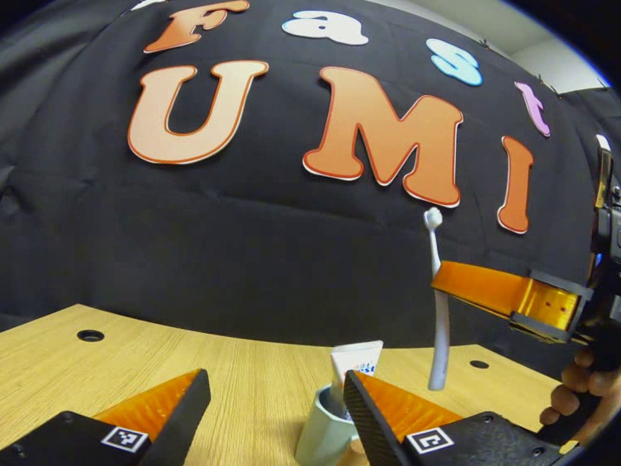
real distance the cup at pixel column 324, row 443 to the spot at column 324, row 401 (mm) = 53
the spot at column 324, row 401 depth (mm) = 214
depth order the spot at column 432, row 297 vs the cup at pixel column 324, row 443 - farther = spot at column 432, row 297
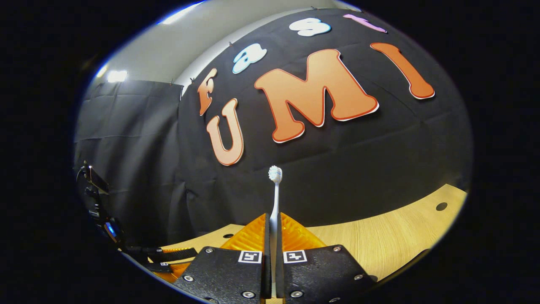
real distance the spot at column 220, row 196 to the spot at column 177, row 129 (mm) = 687
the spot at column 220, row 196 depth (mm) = 698
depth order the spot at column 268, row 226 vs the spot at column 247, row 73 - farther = spot at column 247, row 73
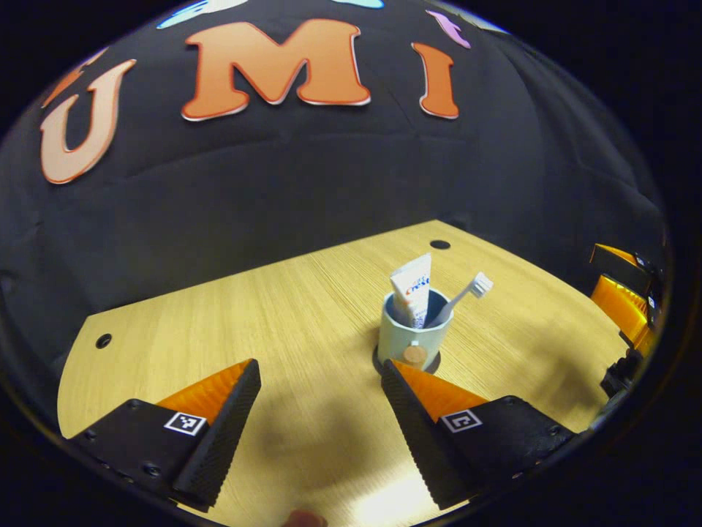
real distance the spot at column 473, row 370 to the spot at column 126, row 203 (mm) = 539
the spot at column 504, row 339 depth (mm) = 246
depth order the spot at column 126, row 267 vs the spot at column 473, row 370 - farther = spot at column 126, row 267
